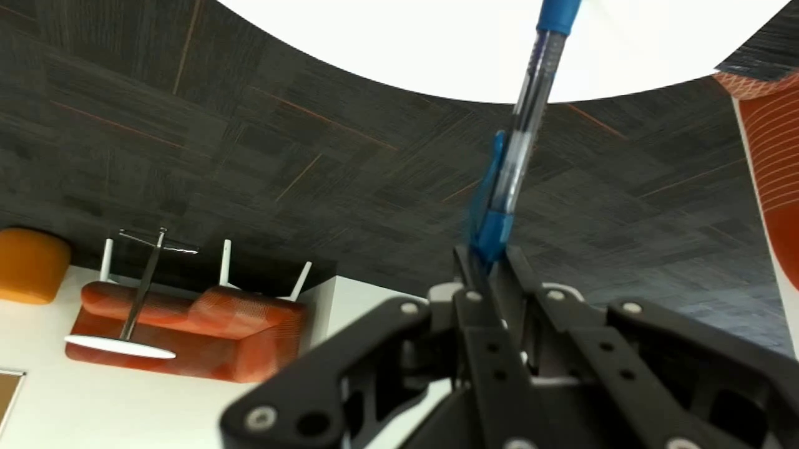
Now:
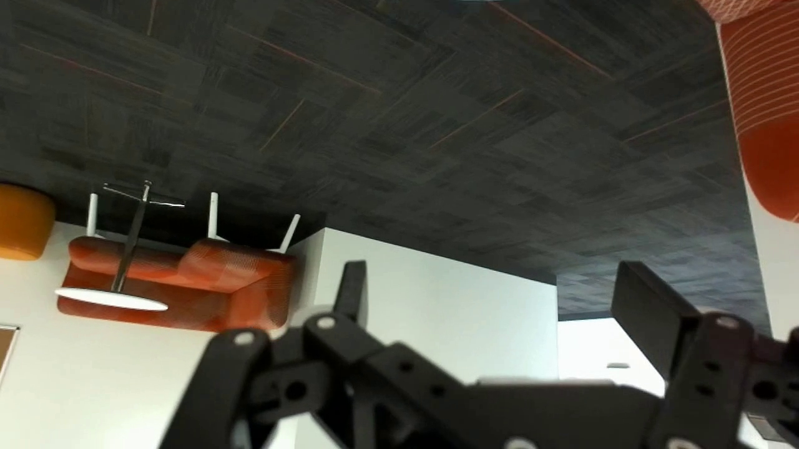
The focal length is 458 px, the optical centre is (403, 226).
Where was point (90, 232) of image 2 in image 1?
[103, 277]
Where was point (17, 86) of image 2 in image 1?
[44, 139]
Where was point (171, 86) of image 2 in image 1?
[193, 140]
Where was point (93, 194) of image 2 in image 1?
[109, 240]
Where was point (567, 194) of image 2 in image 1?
[581, 247]
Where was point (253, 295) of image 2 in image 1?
[262, 344]
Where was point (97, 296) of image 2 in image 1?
[105, 343]
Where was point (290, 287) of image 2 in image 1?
[300, 336]
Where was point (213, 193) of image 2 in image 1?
[227, 241]
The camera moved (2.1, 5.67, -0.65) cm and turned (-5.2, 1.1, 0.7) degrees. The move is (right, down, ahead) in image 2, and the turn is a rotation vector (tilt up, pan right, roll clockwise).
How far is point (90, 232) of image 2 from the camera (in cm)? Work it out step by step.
Same point in image 1: (103, 277)
Lens distortion: small
Without the rotation = (103, 277) rotated by (5.2, -1.1, -0.7) degrees = (93, 239)
Parallax in y = 239 - 232 = 7 px, too small to triangulate
Estimated depth: about 371.2 cm
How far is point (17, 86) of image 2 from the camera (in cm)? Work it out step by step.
Same point in image 1: (44, 139)
Lens distortion: small
Without the rotation = (44, 139) rotated by (5.2, -1.1, -0.7) degrees = (20, 98)
Parallax in y = 98 - 86 = 12 px
Pixels from centre = 98 - 226 = -128 px
Depth = (focal length * move down - pixels from centre * move ahead) / parallax = (458 * 5.67 - (-128) * (-0.65)) / 12 = (2596.86 - 83.2) / 12 = 2513.66 / 12 = 209.5 cm
